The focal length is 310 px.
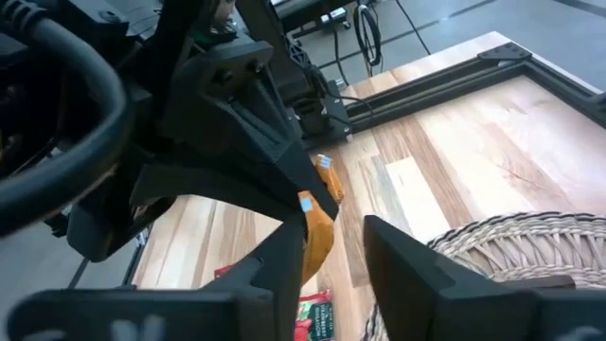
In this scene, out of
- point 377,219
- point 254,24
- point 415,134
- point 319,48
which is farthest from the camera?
point 319,48

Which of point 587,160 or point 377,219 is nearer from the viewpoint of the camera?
point 377,219

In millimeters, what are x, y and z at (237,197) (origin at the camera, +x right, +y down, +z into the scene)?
(-28, 10, 128)

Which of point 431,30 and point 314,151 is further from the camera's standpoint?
point 431,30

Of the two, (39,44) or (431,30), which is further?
(431,30)

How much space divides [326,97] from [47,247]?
9.061ft

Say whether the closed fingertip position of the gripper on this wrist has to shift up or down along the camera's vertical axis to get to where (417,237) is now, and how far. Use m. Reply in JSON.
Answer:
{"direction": "down", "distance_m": 0.061}

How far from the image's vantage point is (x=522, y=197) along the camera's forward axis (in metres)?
0.363

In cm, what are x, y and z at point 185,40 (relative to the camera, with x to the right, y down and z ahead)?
(-3.9, -4.4, 10.1)

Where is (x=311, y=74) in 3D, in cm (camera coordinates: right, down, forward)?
(1.3, -15.8, 49.7)

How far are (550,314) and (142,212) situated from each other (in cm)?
17.7

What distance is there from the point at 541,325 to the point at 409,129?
1.696 feet

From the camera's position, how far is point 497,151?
42.3cm

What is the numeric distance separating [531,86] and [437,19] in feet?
8.487

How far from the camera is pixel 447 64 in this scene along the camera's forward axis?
600 millimetres

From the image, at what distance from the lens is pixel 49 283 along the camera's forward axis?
6.622 feet

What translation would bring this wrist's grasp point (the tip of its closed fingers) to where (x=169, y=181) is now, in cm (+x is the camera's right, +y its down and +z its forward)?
(-6.5, -1.5, 1.4)

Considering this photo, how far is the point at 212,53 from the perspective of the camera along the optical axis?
100 mm

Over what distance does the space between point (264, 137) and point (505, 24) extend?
2.804 metres

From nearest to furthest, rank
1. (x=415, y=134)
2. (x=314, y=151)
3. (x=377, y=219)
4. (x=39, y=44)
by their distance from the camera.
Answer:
(x=39, y=44), (x=377, y=219), (x=415, y=134), (x=314, y=151)

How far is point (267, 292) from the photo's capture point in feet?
0.185

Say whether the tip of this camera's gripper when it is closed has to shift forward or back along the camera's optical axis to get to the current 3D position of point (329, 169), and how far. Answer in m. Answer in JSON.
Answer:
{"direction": "forward", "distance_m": 0.029}

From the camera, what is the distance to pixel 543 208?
345 millimetres

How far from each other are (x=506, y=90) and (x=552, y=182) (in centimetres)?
20.6

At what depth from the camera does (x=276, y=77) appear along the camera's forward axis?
475mm

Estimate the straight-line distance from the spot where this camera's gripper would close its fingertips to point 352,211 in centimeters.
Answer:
34.2

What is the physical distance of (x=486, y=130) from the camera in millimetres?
458
